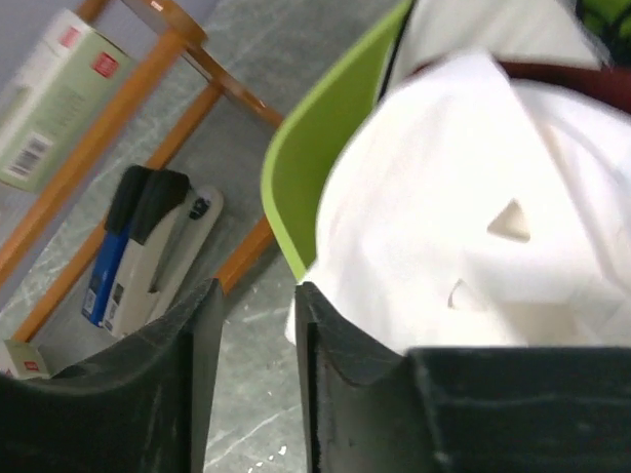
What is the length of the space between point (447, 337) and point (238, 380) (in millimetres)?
181

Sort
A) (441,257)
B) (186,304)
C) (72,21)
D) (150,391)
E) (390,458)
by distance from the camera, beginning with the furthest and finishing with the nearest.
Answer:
(72,21) > (441,257) > (186,304) > (150,391) > (390,458)

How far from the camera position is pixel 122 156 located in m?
0.515

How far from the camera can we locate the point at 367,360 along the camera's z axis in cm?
7.9

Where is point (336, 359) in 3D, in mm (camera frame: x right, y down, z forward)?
(3, 21, 78)

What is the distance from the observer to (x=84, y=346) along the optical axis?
41.8 cm

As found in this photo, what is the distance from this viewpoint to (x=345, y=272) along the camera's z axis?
0.238 meters

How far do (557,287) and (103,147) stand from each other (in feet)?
0.821

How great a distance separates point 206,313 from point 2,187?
27.5 centimetres

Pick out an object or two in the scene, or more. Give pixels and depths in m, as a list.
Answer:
- wooden rack (233, 88): 0.366 m

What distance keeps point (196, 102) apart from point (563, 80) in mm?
326

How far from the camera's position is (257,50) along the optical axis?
1.509 feet

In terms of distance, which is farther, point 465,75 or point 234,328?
point 234,328

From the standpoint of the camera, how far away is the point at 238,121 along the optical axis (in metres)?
0.434

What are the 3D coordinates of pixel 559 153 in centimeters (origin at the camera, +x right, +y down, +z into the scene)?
(9.8, -3.3, 18.8)

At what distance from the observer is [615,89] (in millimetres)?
213

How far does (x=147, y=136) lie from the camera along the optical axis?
50.3cm

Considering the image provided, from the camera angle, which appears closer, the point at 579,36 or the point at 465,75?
the point at 465,75
